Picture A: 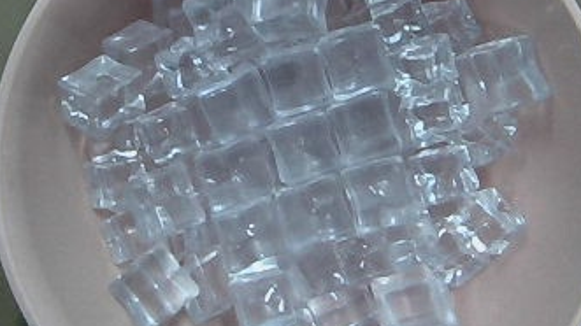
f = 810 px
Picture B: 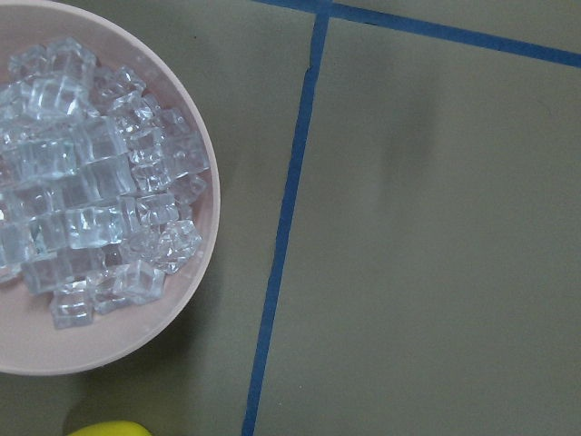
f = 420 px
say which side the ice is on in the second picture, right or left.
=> left
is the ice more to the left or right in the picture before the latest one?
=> left
